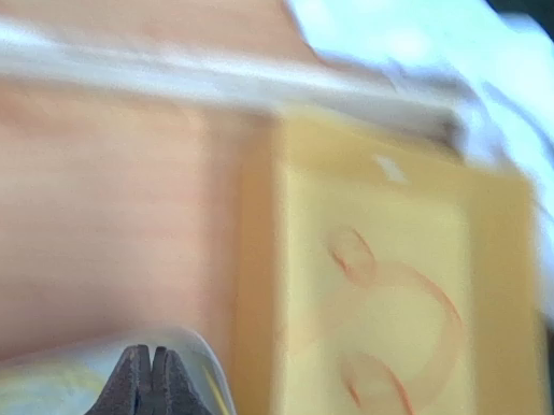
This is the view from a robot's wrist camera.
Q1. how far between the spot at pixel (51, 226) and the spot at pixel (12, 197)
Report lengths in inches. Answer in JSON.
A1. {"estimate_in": 1.0}

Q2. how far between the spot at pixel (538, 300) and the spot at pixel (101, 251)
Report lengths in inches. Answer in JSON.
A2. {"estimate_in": 10.4}

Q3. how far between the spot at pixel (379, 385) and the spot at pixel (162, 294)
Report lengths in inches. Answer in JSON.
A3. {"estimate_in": 6.0}

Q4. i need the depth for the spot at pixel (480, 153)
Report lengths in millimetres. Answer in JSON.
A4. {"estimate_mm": 486}

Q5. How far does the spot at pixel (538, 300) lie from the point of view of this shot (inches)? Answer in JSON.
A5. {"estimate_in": 17.7}

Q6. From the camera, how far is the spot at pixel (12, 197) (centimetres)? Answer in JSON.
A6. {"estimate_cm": 35.8}

